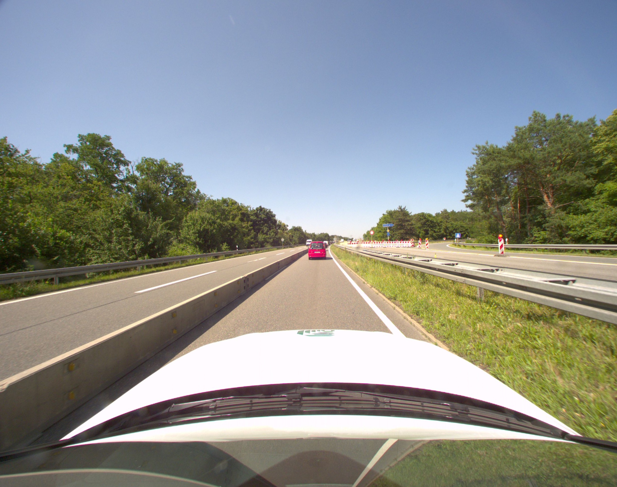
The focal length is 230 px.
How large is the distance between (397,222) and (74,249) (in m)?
71.6

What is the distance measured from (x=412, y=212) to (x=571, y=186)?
4566cm

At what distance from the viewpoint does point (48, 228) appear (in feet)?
36.5

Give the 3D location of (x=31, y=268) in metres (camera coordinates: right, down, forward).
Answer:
(-10.60, 0.99, 8.68)

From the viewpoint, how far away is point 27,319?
4928 mm

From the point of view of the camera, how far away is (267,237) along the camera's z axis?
199 feet

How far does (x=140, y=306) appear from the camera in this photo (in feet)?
19.2

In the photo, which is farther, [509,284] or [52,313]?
[52,313]

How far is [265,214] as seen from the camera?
69648 mm

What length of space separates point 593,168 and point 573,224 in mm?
6560

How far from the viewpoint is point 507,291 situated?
345 cm

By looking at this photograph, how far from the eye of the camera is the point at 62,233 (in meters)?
11.4

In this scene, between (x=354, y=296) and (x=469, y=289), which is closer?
(x=469, y=289)

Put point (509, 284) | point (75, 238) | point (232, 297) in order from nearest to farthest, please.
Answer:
point (509, 284) < point (232, 297) < point (75, 238)

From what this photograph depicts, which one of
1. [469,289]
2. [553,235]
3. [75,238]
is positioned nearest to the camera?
[469,289]

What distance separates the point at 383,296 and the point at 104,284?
428 inches

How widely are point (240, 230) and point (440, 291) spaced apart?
45.4 m

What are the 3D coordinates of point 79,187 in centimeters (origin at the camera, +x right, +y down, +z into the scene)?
(-2539, -590, 2511)

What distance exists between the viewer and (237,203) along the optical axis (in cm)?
6116

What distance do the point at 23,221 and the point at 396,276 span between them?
47.3ft

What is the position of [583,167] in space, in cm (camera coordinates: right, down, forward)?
(2694, -731, 2299)

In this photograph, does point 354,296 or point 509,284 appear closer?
point 509,284

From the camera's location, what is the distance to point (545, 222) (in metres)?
26.4
